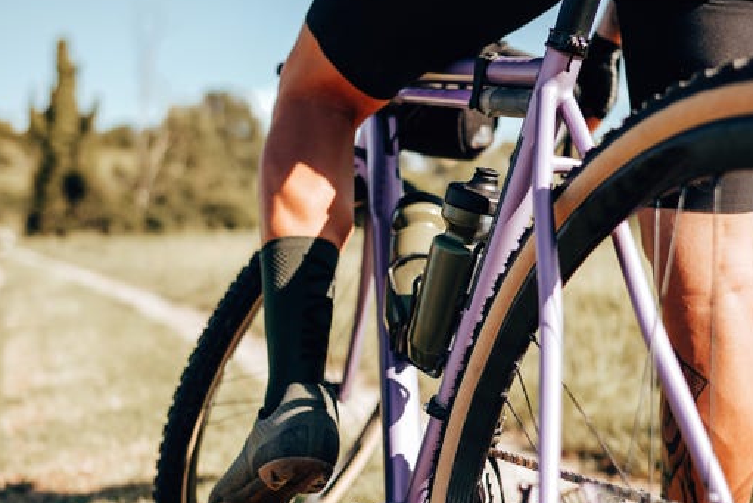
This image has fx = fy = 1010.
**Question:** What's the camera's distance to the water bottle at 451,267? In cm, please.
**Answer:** About 89.3 cm.

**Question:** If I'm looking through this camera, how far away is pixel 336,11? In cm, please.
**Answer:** Pixel 336,11 sits about 88.4 cm away.

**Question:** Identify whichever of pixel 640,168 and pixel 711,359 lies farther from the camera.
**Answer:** It would be pixel 711,359.

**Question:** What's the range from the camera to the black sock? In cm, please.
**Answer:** The black sock sits about 96.9 cm away.

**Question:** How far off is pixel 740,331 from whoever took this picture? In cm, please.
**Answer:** The camera is 87.0 cm from pixel 740,331.

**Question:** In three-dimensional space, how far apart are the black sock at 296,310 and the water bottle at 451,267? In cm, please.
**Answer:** That's roughly 16.9 cm.

